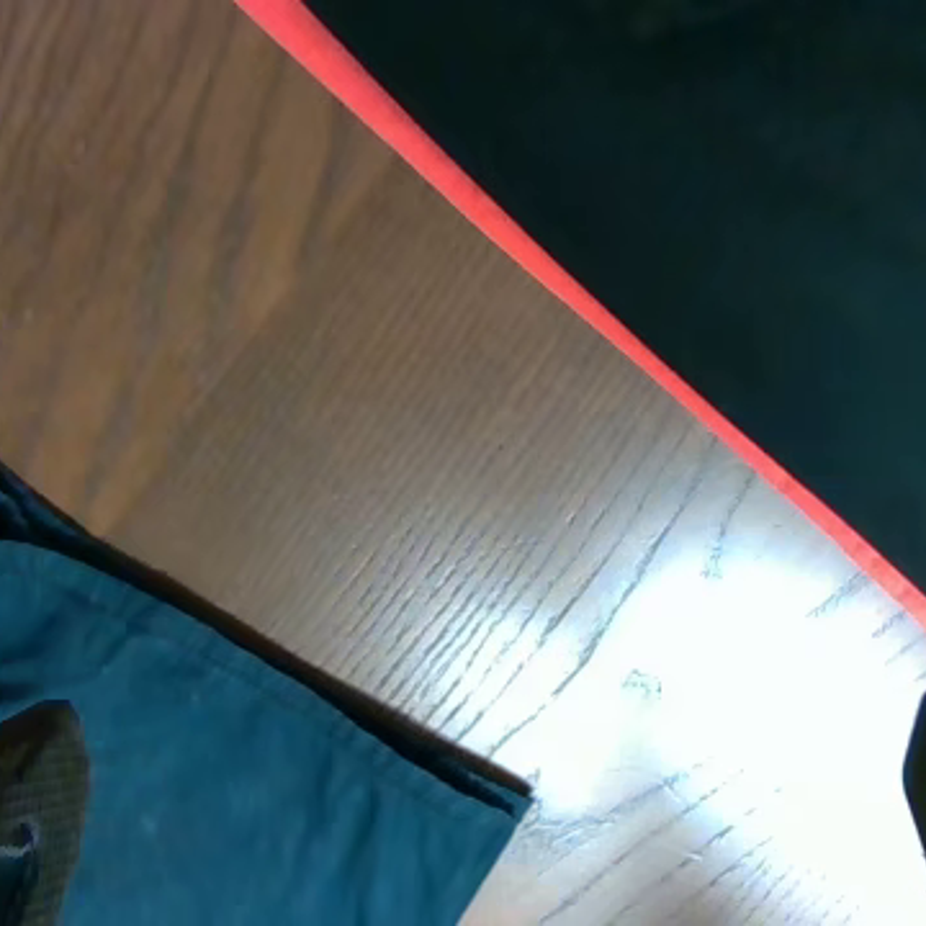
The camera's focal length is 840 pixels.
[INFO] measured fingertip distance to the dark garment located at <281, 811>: 10.3 inches.
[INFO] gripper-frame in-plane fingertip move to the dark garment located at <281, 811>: 3.2 inches to the left; 7.4 inches down.
